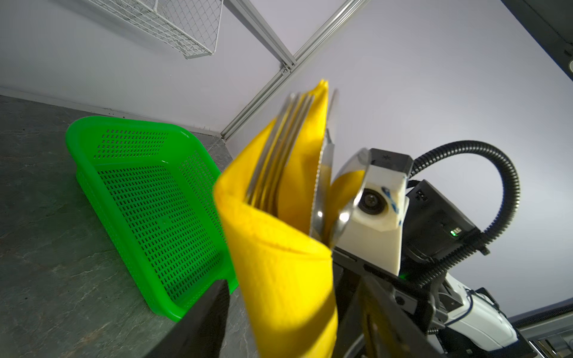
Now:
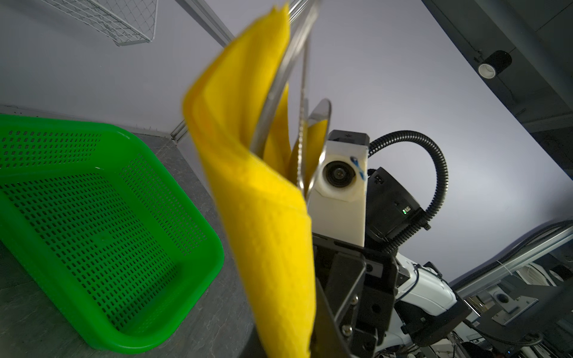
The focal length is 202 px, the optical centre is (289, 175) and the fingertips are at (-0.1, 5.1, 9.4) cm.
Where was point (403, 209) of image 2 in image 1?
[452, 230]
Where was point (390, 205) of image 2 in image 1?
[434, 225]
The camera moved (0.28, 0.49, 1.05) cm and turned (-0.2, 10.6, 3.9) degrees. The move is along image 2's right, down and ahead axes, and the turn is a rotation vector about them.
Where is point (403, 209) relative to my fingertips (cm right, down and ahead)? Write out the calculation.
Same point in image 1: (452, 230)
Lens distortion: small
Without the rotation = (452, 230) rotated by (0.2, -10.6, -3.9) degrees = (400, 214)
Parallax in y = 214 − 209 = 5 px, too small to triangulate
Depth by eye ≈ 20.5 cm
Right of the camera ≈ 11.6 cm
Down from the camera ≈ 3.2 cm
From the fingertips = (right, down, depth) − fingertips = (11.6, 3.2, 20.5) − (-0.1, 5.1, 9.4) = (11.7, -1.9, 11.1) cm
Between the fingers? no
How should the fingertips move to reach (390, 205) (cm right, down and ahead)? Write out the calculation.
Same point in image 1: (434, 225)
Lens distortion: small
Without the rotation = (434, 225) rotated by (0.2, -10.6, -3.9) degrees = (386, 211)
Parallax in y = 211 − 205 = 6 px, too small to triangulate
Depth by eye ≈ 20.6 cm
Right of the camera ≈ 10.2 cm
Down from the camera ≈ 2.8 cm
From the fingertips = (right, down, depth) − fingertips = (10.2, 2.8, 20.6) − (-0.1, 5.1, 9.4) = (10.3, -2.3, 11.2) cm
Between the fingers? no
